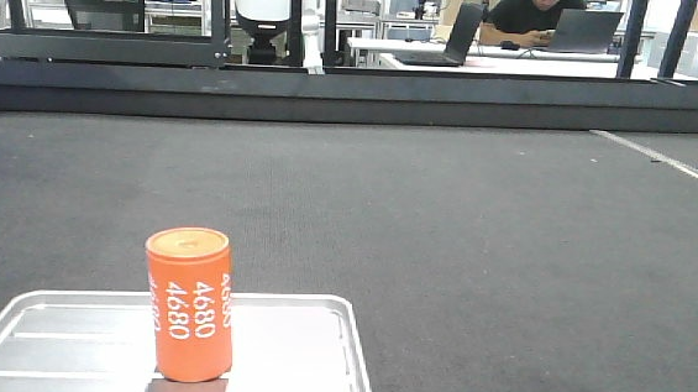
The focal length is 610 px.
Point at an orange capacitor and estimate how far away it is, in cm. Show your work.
Location: (188, 259)
Edge pixels: (188, 228), (190, 381)
Size in the image = sqrt((190 - 188)^2 + (381 - 228)^2) = 153 px
Actual size ≈ 9.0 cm
Depth = focal length * actual size / size in the image = 610 * 9.0 / 153 = 35.9 cm
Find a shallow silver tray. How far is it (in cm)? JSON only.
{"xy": [64, 359], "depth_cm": 37.6}
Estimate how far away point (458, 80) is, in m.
1.024
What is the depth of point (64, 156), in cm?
79.2
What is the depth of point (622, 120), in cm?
105.0
